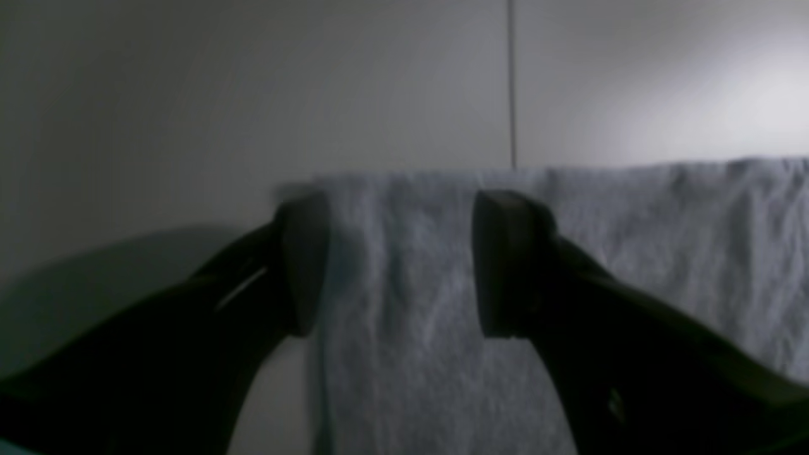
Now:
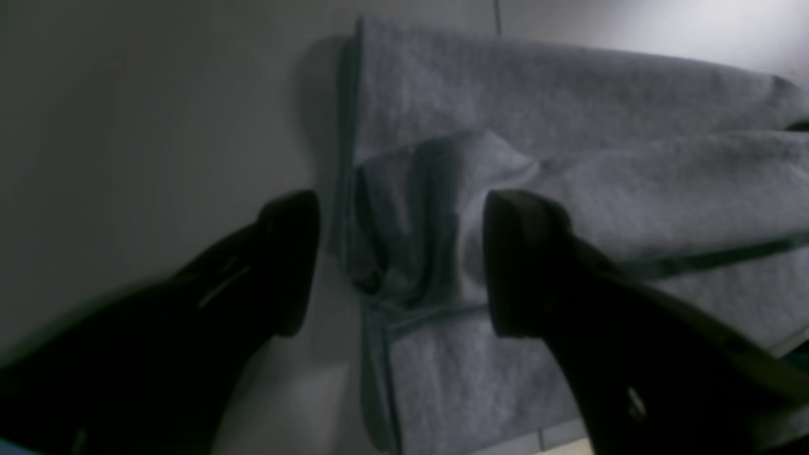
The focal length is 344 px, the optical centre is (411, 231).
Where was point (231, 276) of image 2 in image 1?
on the gripper
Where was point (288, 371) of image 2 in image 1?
out of view
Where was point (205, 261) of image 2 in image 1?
on the gripper
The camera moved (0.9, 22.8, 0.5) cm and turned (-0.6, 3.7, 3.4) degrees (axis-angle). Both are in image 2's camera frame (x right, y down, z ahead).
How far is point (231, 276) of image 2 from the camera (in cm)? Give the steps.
In image 1: it moves with the camera, so can't triangulate
Depth by eye ≈ 7.0 cm
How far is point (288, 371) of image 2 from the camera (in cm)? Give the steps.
In image 1: out of view, so can't triangulate
Depth by eye ≈ 13.7 cm
